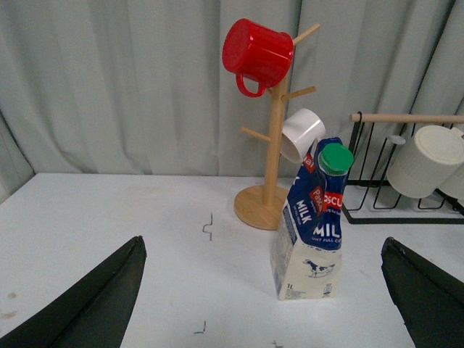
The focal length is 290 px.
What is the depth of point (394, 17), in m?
0.447
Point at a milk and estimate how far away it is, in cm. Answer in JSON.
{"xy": [312, 232], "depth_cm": 31.0}
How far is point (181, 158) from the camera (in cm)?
60.0
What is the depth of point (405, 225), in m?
0.508
